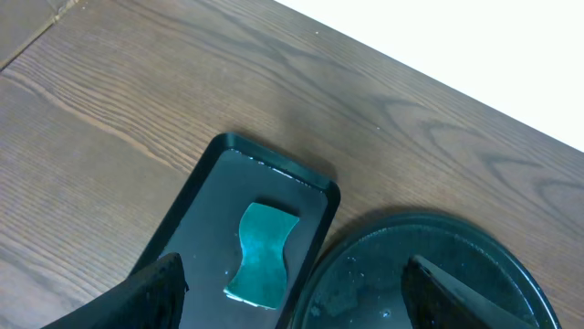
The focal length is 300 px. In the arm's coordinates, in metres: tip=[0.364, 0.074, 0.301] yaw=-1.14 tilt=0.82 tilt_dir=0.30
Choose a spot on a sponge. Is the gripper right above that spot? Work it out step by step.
Sponge: at (262, 253)
Spot straight below the gripper: (260, 272)
Gap right in the picture ≈ 0.001 m
Gap up in the picture ≈ 0.022 m
Picture right, in the arm's axes = (cos(yaw), sin(yaw)) = (cos(-1.14), sin(-1.14)) = (0.418, -0.909)
Picture up, in the arm's axes = (-sin(yaw), cos(yaw)) = (0.909, 0.418)
Move = gap right × picture right + gap up × picture up = 0.001 × (0.418, -0.909) + 0.022 × (0.909, 0.418) = (0.020, 0.008) m
Goal = tip + move = (0.364, 0.074) + (0.020, 0.008) = (0.384, 0.082) m
Distance to move = √(0.020² + 0.008²) = 0.022 m
Lined up (within 0.02 m)? 0.022 ≥ 0.02, so no
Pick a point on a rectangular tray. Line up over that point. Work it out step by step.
Rectangular tray: at (197, 219)
Spot straight below the gripper: (260, 272)
Gap right in the picture ≈ -0.087 m
Gap up in the picture ≈ 0.065 m
Picture right, in the arm's axes = (cos(yaw), sin(yaw)) = (cos(-1.14), sin(-1.14)) = (0.418, -0.909)
Picture up, in the arm's axes = (-sin(yaw), cos(yaw)) = (0.909, 0.418)
Move = gap right × picture right + gap up × picture up = -0.087 × (0.418, -0.909) + 0.065 × (0.909, 0.418) = (0.023, 0.106) m
Goal = tip + move = (0.364, 0.074) + (0.023, 0.106) = (0.387, 0.180) m
Distance to move = √(0.023² + 0.106²) = 0.108 m
Lined up before the move (within 0.02 m)? 0.108 ≥ 0.02, so no
